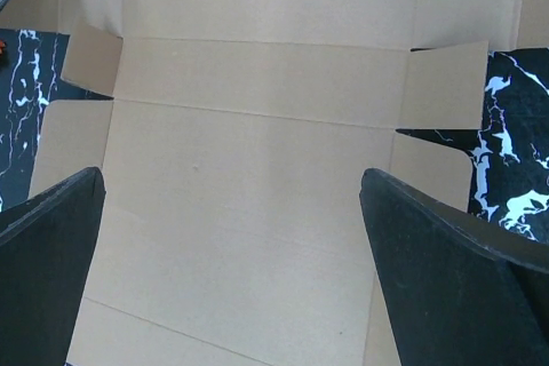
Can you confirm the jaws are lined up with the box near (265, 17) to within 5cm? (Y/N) N
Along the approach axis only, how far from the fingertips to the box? 22.1cm
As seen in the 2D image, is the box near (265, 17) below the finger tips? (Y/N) N
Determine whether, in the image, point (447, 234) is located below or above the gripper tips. below
